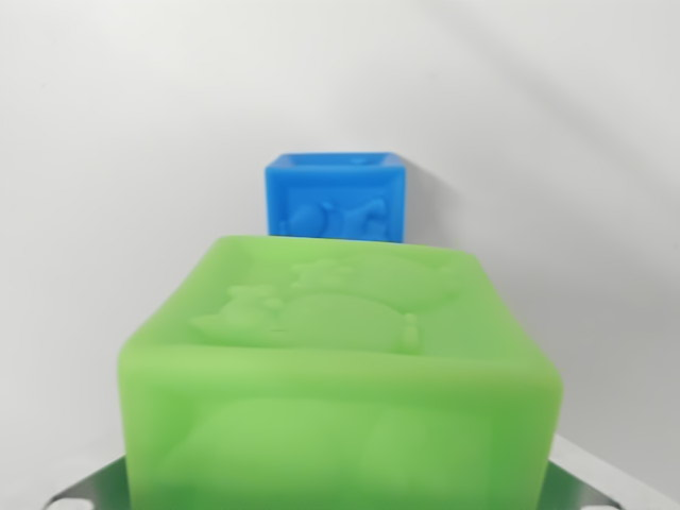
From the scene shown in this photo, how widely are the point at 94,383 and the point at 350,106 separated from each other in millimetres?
196

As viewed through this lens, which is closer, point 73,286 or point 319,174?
point 319,174

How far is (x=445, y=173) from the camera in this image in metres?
0.257

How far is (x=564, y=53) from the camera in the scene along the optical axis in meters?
0.243

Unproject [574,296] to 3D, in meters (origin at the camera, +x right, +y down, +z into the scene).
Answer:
(0.115, 0.020, 0.274)

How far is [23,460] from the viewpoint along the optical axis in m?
0.300

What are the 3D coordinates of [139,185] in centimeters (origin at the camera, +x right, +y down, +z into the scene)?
(-10.0, -3.4, 25.8)

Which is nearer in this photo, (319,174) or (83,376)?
(319,174)

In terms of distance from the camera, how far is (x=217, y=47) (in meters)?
0.241

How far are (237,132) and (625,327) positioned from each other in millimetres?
218

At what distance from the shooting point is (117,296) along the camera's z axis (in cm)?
27.4

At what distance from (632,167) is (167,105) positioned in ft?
0.720

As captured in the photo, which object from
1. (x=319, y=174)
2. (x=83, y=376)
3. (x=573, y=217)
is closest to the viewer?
(x=319, y=174)

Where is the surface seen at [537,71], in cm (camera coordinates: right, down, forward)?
(8.5, -8.4, 24.5)

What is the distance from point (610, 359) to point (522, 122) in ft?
0.437

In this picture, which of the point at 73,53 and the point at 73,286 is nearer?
the point at 73,53

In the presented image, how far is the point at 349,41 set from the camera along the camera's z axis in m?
0.241

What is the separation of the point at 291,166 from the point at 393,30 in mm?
83

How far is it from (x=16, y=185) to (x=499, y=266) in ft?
0.778

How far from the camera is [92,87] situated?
0.807ft

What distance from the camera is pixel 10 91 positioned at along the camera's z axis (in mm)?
246

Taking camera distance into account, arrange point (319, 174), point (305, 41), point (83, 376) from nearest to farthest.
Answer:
point (319, 174)
point (305, 41)
point (83, 376)

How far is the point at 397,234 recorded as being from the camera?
0.704 feet
